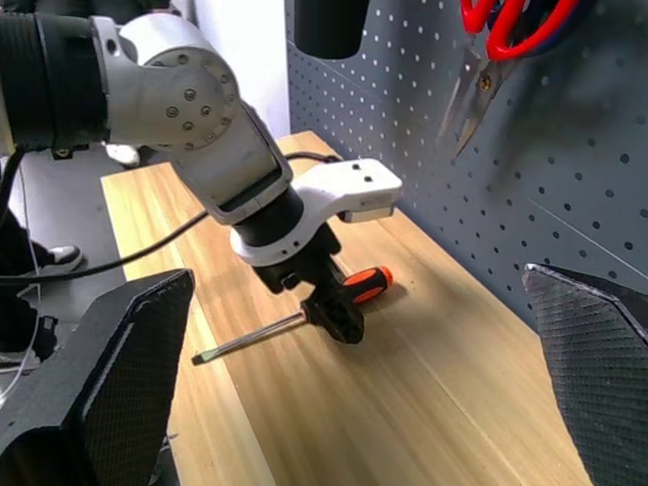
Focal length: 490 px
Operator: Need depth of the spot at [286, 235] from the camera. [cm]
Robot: 34.2 centimetres from the camera.
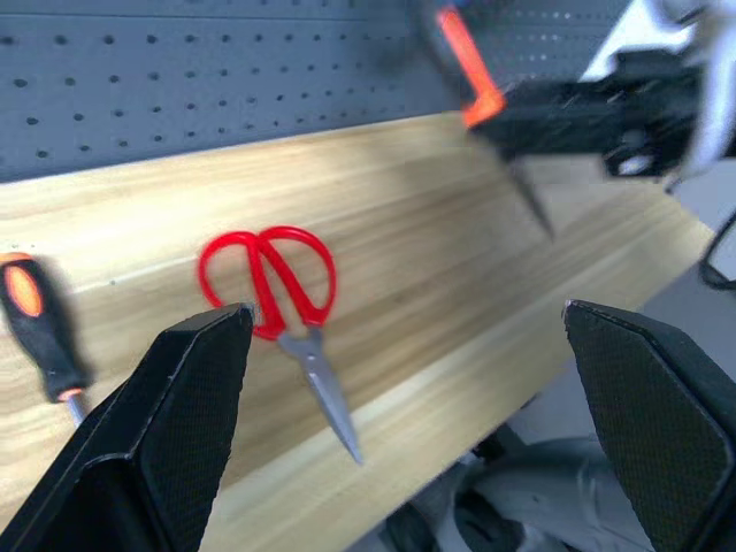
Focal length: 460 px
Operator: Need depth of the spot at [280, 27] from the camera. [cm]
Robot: 32.7 centimetres from the camera.
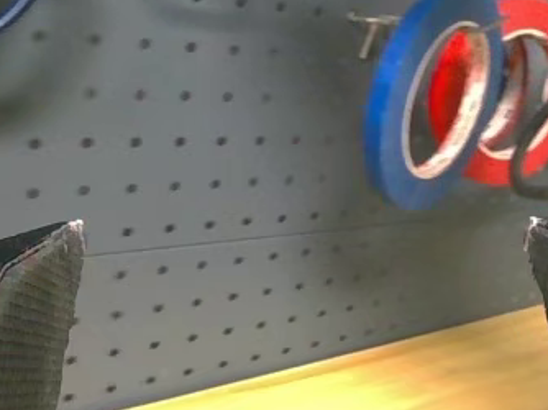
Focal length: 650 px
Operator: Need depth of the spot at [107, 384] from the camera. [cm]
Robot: 39.0 centimetres from the camera.
